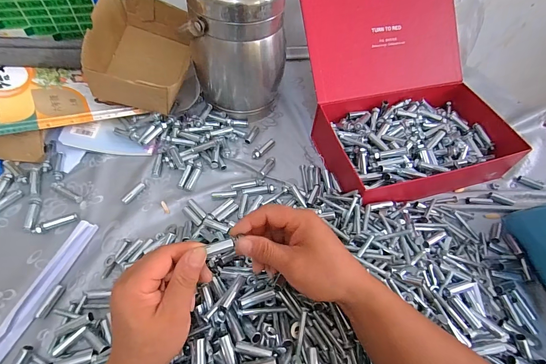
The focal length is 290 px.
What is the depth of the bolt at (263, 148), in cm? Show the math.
Edge pixels: (252, 157), (275, 141)
Real size ~ 5.0 cm
Size in the image = sqrt((275 - 252)**2 + (157 - 141)**2) = 28 px
Depth = focal length * real size / size in the image = 290 * 5.0 / 28 = 51.8 cm
